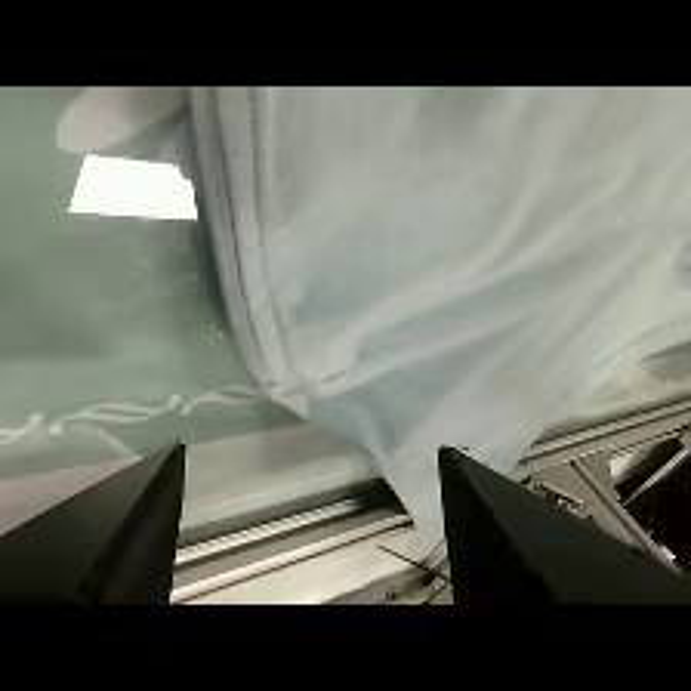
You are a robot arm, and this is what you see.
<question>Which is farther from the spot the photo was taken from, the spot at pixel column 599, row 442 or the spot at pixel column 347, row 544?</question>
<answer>The spot at pixel column 599, row 442 is further.</answer>
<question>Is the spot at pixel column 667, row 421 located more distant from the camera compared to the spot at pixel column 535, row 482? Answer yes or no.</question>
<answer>yes</answer>
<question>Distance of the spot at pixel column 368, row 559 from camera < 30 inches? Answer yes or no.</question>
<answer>yes</answer>
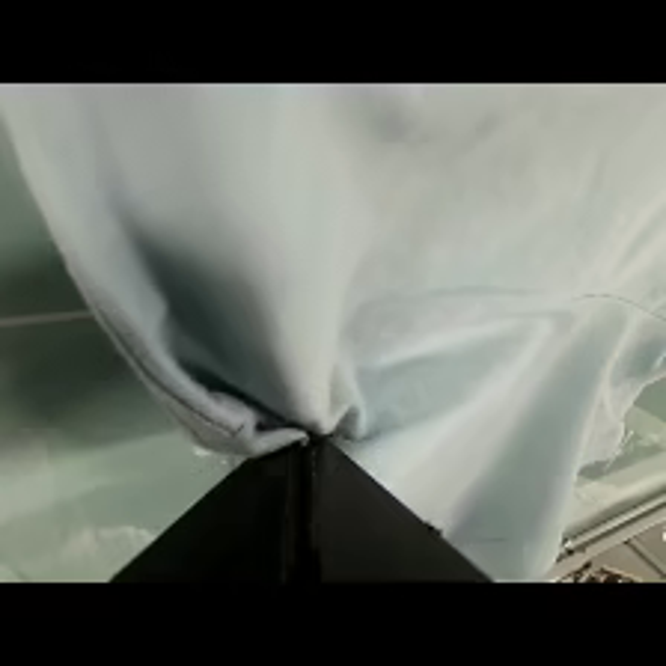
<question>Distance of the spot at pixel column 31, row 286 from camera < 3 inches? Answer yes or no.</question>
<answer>no</answer>
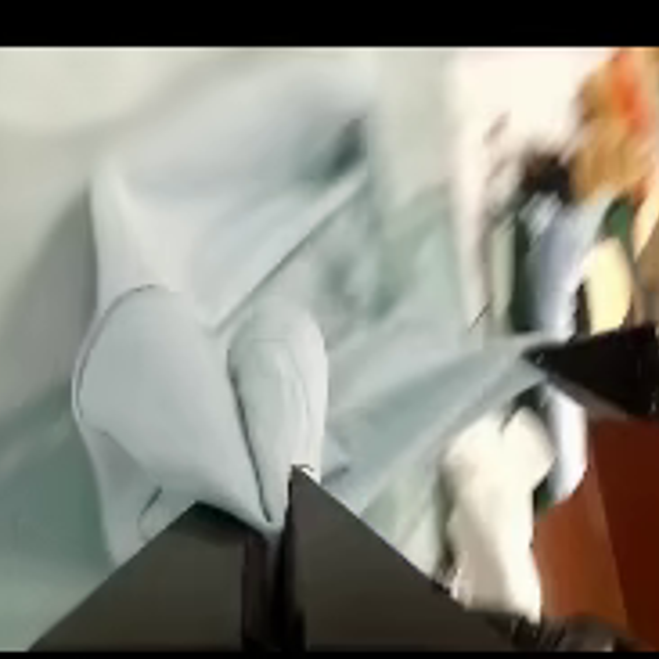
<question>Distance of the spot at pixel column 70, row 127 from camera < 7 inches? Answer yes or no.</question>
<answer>no</answer>
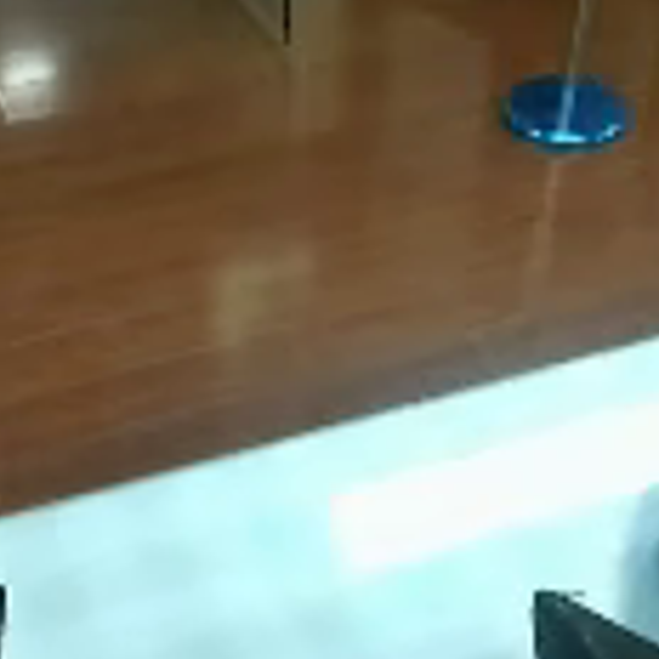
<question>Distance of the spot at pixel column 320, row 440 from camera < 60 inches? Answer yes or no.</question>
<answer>yes</answer>
